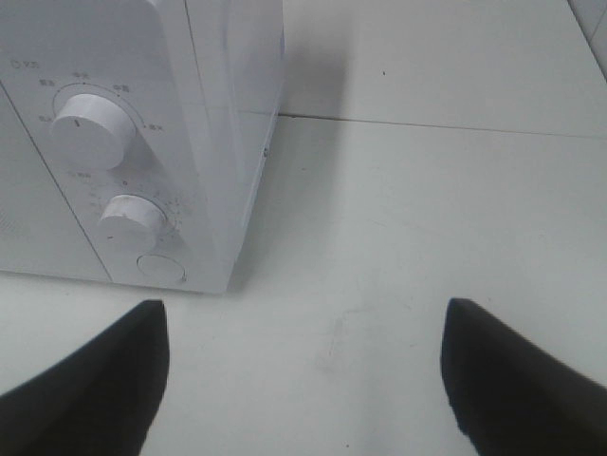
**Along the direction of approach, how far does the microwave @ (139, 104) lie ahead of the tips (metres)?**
~0.143 m

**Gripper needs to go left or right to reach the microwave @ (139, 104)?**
Left

